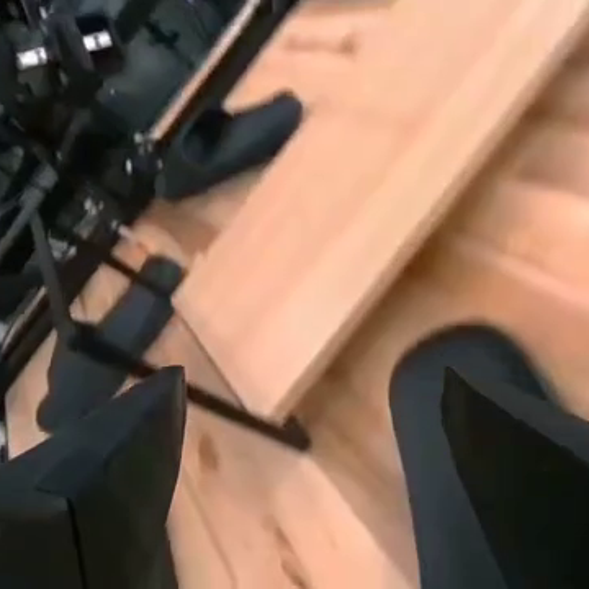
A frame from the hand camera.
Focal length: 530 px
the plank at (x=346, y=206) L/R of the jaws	right
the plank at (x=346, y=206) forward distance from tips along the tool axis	28.8cm
